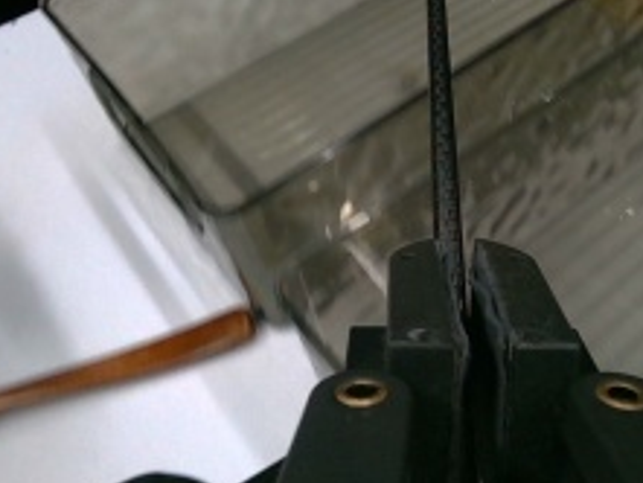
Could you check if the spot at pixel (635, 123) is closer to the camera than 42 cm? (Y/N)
Y.

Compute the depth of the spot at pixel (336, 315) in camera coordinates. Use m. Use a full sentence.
In camera coordinates, the spot at pixel (336, 315) has a depth of 0.194 m.

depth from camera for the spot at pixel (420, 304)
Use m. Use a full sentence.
The spot at pixel (420, 304) appears at a camera distance of 0.083 m.

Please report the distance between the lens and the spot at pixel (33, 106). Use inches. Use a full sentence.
The spot at pixel (33, 106) has a depth from the camera of 14.2 in.

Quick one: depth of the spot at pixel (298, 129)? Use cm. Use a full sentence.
Along the camera's viewing axis, the spot at pixel (298, 129) is 31.3 cm out.

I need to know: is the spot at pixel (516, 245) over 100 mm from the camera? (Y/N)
Y.

